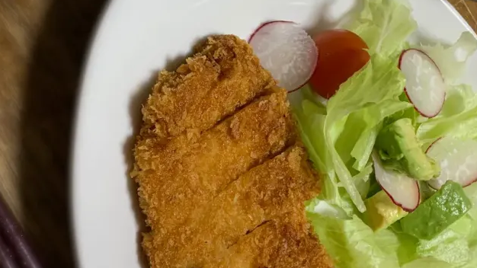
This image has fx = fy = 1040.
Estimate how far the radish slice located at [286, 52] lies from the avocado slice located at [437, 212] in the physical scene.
9.4 centimetres
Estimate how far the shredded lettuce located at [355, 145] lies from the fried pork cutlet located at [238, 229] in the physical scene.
6.9 centimetres
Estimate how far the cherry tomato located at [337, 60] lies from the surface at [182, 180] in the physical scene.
8.8 centimetres
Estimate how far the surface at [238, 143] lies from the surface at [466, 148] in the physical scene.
11.2 centimetres
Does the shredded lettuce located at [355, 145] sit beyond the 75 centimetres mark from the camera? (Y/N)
N
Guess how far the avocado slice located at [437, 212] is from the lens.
43.4 centimetres
